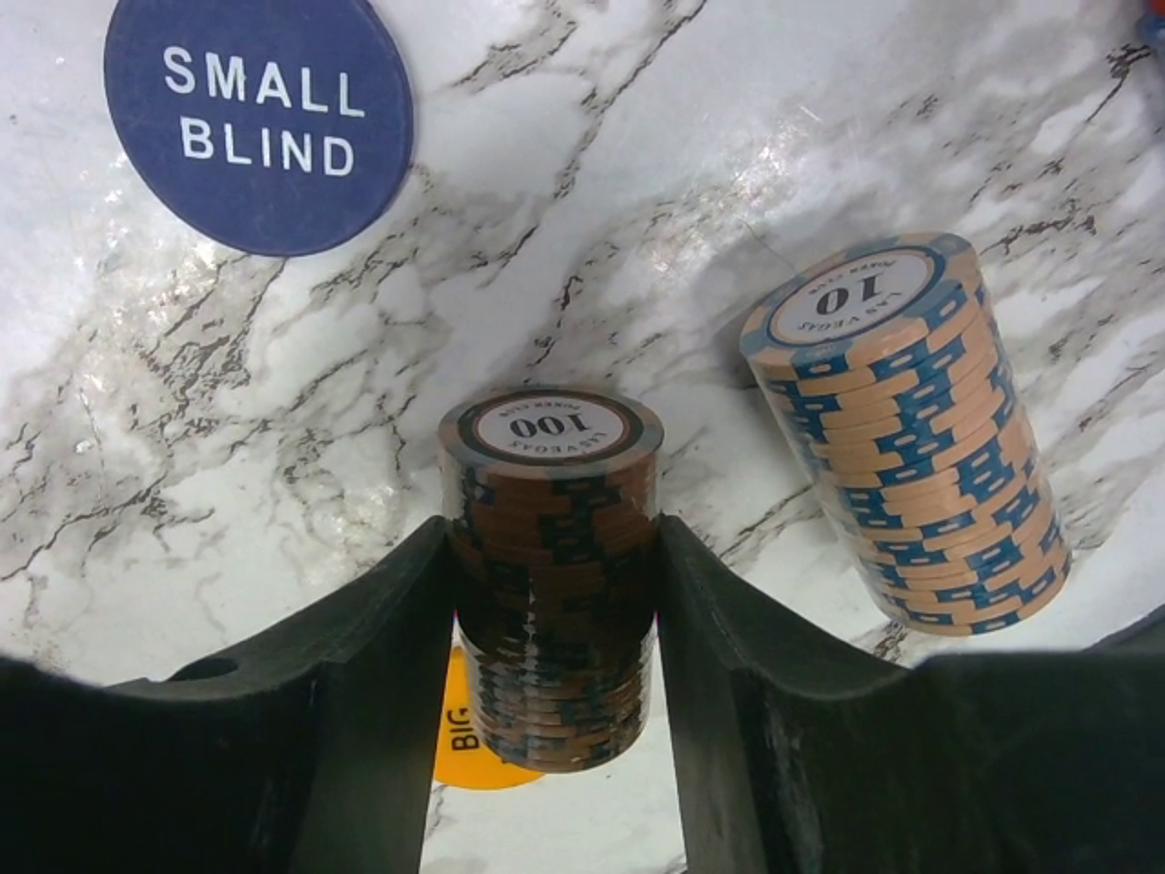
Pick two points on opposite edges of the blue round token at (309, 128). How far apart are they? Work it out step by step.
Actual size ≈ 4.9 cm
Opposite edges: (117, 128), (414, 128)
Size in the image = 414 - 117 = 297 px
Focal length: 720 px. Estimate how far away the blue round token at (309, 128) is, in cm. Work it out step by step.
Distance = focal length × actual size / size in the image = 720 × 4.9 / 297 = 11.9 cm
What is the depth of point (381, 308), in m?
0.135
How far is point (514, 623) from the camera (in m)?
0.127
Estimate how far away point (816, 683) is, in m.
0.064
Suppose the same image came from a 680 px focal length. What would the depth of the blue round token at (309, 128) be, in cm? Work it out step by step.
Distance = focal length × actual size / size in the image = 680 × 4.9 / 297 = 11.2 cm
